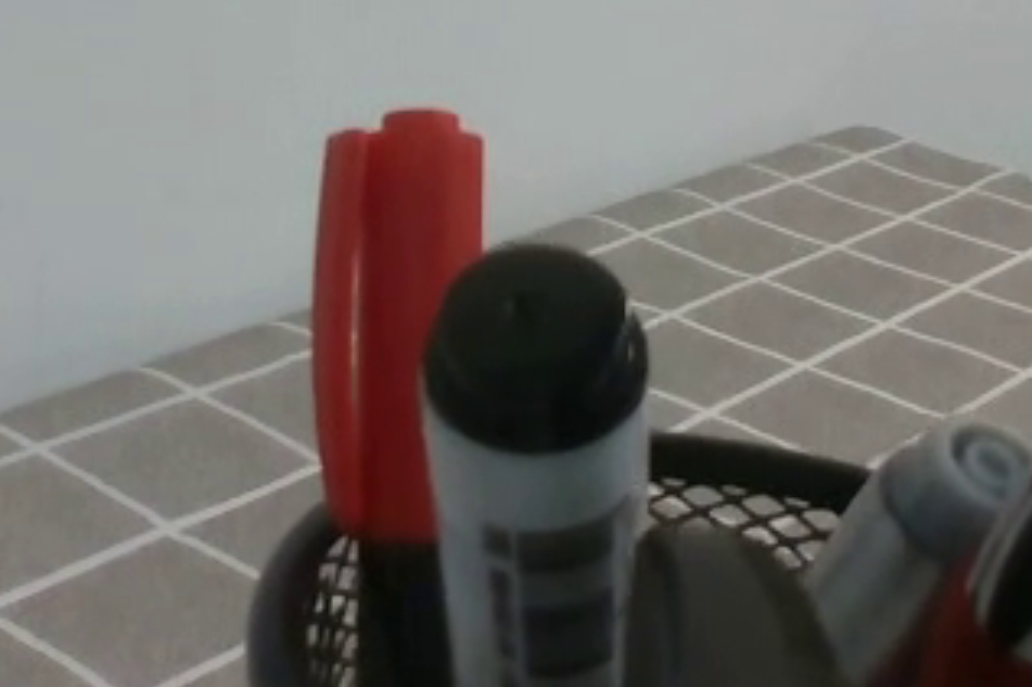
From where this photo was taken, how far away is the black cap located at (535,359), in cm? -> 12.9
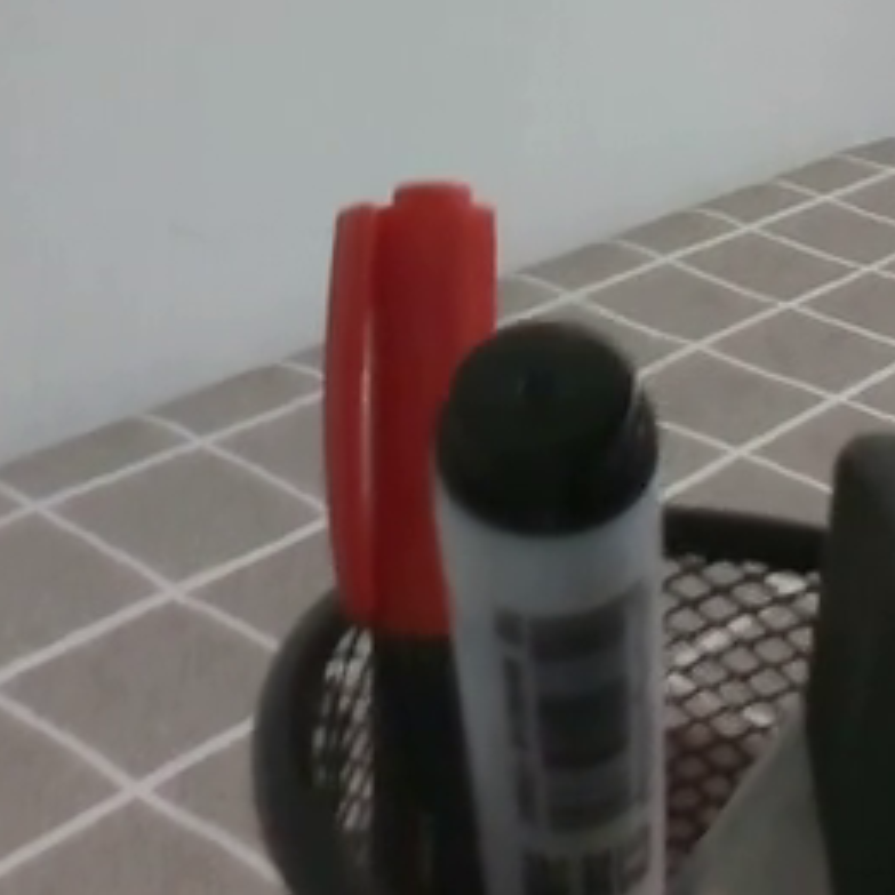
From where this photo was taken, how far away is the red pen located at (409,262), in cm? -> 18.2
